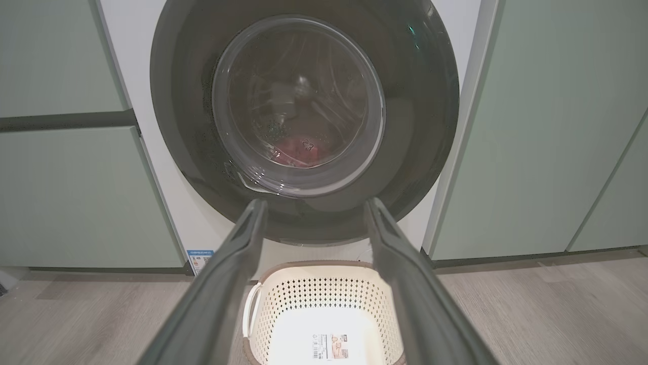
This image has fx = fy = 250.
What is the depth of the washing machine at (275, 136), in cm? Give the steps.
Actual span ≈ 53.9 cm
Endpoints: (141, 136), (455, 136)
Apparent span = 455 − 141 = 314 px
Distance = focal length × actual span ÷ apparent span = 250 × 53.9 ÷ 314 = 42.9 cm
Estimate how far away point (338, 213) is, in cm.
52.0
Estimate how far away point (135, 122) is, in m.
0.455
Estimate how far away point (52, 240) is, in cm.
60.2
